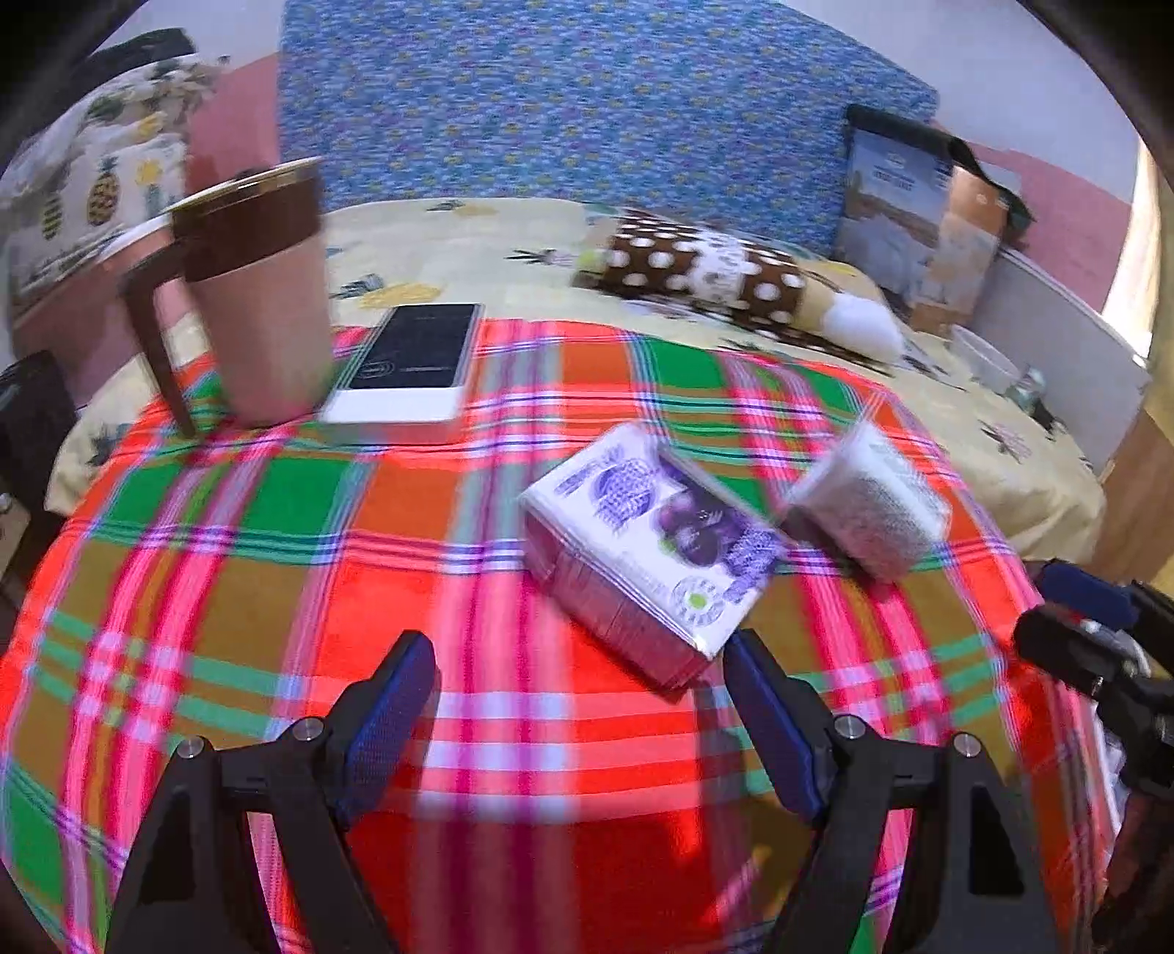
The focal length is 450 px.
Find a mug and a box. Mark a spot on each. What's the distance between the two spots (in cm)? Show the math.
Mug: at (246, 249), depth ≈ 12.7 cm
Box: at (637, 541), depth ≈ 12.0 cm
Gap across the image ≈ 19.9 cm
Depth gap = 12.7 - 12.0 = 0.7 cm
Straight-line distance = sqrt(gap across the image^2 + depth gap^2) = sqrt(19.9^2 + 0.7^2) = 19.9 cm
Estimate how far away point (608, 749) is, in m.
0.116
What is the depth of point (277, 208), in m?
0.128
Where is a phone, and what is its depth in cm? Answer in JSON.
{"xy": [401, 392], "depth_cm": 20.1}
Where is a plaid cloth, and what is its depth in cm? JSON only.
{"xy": [226, 577], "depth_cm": 13.0}
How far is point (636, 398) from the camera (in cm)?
22.6
